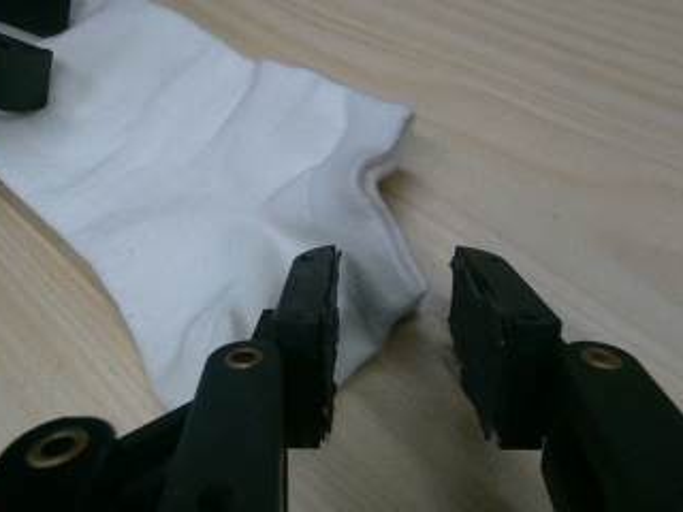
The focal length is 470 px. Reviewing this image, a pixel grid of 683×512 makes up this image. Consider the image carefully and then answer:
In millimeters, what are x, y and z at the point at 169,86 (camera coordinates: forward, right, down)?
(152, -56, -55)

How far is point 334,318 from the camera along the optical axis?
8.1 cm

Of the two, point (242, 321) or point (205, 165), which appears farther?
point (205, 165)

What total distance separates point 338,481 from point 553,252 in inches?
2.99

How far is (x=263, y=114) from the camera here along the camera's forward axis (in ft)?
0.428

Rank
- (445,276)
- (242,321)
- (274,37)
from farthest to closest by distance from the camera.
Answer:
1. (274,37)
2. (445,276)
3. (242,321)

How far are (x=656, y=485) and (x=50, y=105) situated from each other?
0.186m

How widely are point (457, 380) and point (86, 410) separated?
0.092 m

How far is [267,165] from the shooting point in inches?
4.63

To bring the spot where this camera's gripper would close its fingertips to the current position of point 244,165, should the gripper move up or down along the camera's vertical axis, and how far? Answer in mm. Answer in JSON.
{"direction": "up", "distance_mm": 29}

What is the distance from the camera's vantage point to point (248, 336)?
0.090 metres

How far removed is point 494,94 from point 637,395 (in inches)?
4.24

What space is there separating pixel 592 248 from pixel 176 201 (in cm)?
10.6

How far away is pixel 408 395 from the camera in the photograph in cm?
10.7

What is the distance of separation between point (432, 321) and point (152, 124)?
0.346 feet

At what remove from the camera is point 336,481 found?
0.334ft

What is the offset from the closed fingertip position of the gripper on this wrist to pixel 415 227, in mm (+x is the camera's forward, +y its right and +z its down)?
(14, 8, -14)

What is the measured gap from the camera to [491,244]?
12.0cm

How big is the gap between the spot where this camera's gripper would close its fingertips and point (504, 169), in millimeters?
49

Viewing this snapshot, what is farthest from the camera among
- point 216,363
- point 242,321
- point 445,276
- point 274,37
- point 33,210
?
point 274,37

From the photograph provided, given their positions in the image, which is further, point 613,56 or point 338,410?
point 613,56

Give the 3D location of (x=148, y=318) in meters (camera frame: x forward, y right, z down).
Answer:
(0.102, -0.042, 0.014)

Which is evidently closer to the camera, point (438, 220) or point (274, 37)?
point (438, 220)

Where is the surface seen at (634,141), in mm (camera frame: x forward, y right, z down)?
(127, 83, -32)

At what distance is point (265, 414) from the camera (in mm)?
57

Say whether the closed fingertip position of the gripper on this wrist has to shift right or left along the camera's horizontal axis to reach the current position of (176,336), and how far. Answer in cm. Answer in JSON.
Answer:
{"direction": "left", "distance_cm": 4.6}

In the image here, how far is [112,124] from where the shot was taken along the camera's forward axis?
15.1cm
